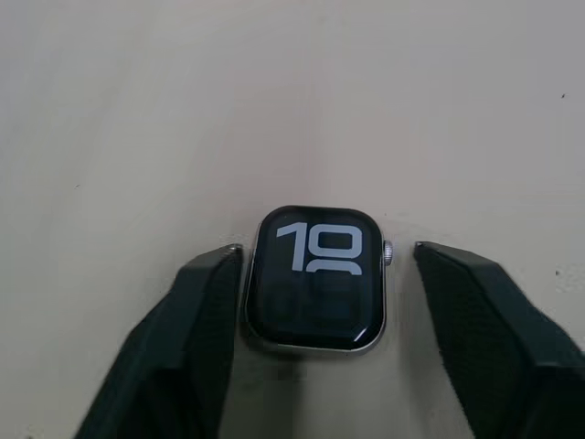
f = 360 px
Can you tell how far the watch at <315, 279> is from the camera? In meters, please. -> 0.094 meters from the camera.
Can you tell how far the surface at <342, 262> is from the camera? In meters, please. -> 0.096 meters from the camera.
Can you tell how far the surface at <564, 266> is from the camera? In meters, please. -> 0.108 meters from the camera.
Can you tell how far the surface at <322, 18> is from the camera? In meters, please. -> 0.172 meters from the camera.
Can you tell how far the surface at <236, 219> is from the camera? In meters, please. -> 0.118 meters from the camera.
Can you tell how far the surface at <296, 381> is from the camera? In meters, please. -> 0.094 meters from the camera.
